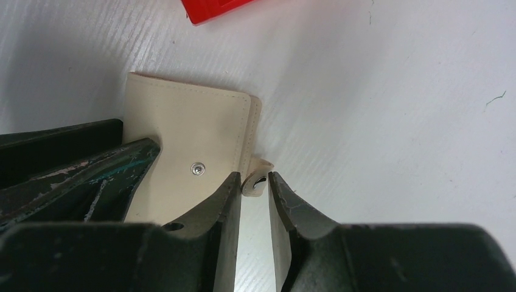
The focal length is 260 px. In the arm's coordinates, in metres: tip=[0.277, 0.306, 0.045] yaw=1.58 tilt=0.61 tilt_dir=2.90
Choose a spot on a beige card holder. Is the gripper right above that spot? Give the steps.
Beige card holder: at (198, 118)
Where the gripper would land: (247, 160)
Gap right in the image ≈ -0.030 m
Gap up in the image ≈ 0.029 m
Image right, in the arm's axes = (cos(yaw), sin(yaw)) = (cos(1.58), sin(1.58)) = (-0.009, 1.000)
Image up, in the arm's axes = (-sin(yaw), cos(yaw)) = (-1.000, -0.009)
Move = gap right × image right + gap up × image up = -0.030 × (-0.009, 1.000) + 0.029 × (-1.000, -0.009) = (-0.029, -0.030) m
Target = tip + move = (0.277, 0.306) + (-0.029, -0.030) = (0.248, 0.276) m
Length of the move = √((-0.029)² + (-0.030)²) = 0.042 m
Lined up (within 0.02 m)? 0.042 ≥ 0.02, so no
